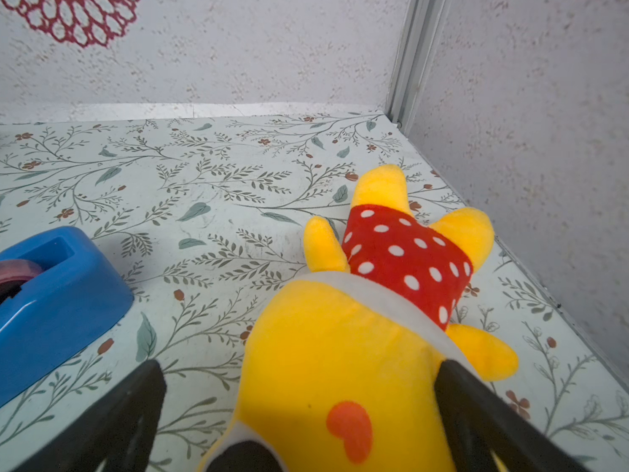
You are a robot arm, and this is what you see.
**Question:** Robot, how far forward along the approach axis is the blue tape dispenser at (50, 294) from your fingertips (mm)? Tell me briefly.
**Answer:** It's 56 mm.

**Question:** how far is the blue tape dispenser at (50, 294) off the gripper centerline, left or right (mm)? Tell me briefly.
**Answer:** Close to 137 mm left.

